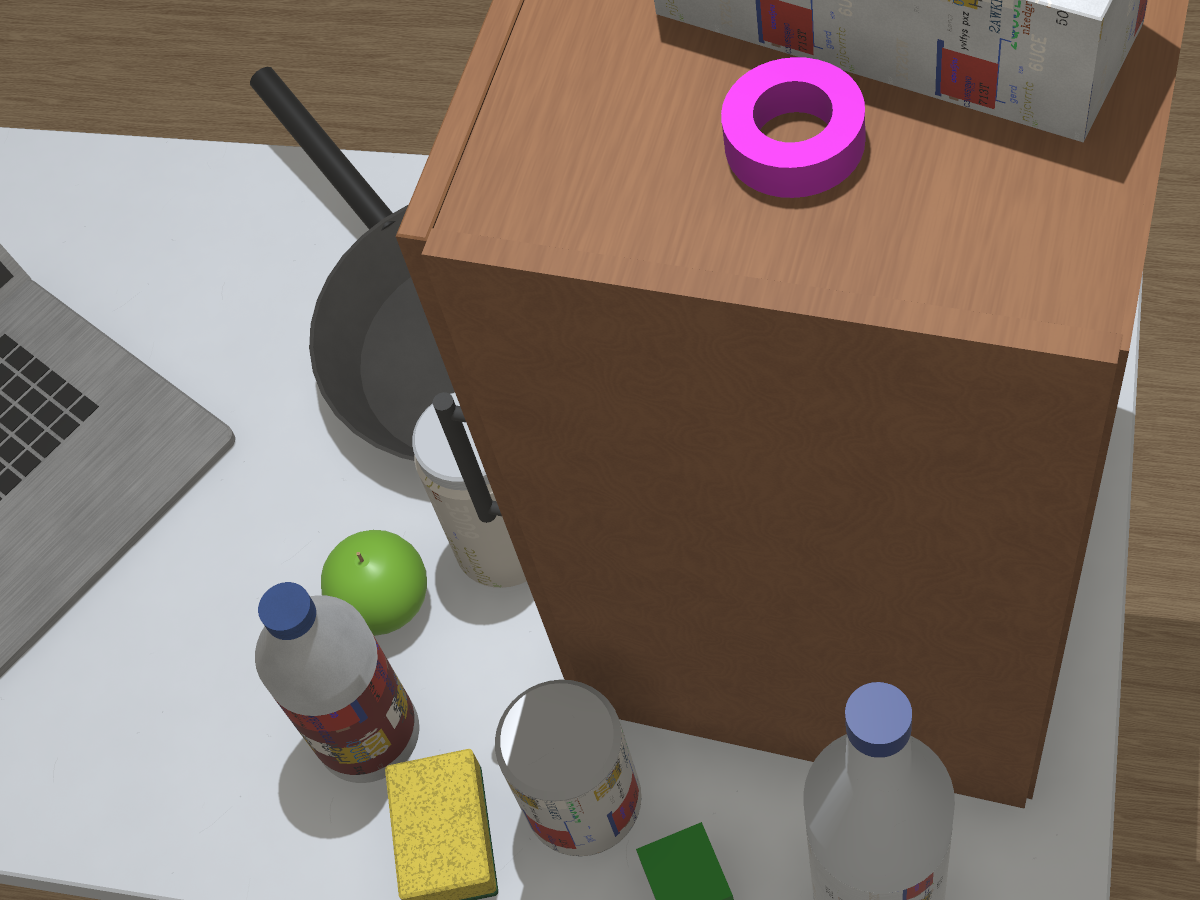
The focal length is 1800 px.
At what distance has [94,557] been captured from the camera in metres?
1.252

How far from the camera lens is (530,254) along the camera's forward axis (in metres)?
0.727

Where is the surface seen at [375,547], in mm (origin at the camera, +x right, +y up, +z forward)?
(-146, -63, 1167)

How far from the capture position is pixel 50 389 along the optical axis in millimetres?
1330

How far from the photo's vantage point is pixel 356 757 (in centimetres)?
111.6

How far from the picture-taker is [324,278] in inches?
53.73

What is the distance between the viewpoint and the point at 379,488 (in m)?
1.264

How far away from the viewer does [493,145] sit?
759 mm

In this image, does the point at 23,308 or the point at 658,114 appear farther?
the point at 23,308

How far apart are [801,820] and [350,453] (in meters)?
0.416

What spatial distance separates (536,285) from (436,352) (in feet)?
1.931

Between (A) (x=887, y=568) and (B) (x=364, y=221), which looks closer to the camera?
(A) (x=887, y=568)

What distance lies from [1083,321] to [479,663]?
602mm

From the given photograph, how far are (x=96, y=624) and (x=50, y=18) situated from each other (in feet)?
5.409

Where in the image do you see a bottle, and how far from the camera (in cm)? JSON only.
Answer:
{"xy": [878, 806], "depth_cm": 86.5}

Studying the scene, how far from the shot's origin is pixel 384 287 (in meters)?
1.339

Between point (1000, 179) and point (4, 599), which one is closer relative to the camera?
point (1000, 179)

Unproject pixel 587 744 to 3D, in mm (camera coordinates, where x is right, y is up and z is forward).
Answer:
(-7, -169, 1029)
